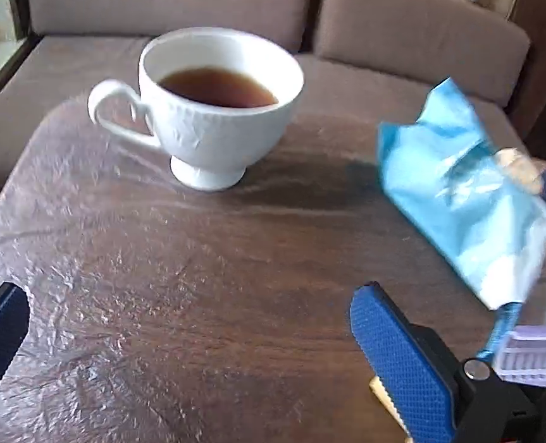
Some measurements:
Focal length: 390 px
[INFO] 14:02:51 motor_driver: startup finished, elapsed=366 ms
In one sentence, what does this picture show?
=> A gripper is held over a dark brown table that has a white cup of brown liquid and a shiny blue wrapper on it.
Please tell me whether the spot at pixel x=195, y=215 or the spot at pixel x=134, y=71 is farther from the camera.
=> spot at pixel x=134, y=71
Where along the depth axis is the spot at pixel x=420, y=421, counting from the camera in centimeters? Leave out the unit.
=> 7.5
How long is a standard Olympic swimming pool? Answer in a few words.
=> 50 meters
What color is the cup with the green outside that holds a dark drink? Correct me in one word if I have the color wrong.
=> White
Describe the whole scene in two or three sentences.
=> A white teacup holding a brown drink stands on a dark, glossy brown table, with brown cushioned seating behind it. On the right are a crumpled shiny blue wrapper and part of a light purple slotted object. Dark gripper fingers reach in from the lower edges of the view.
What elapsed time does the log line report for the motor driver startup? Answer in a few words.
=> 366 ms
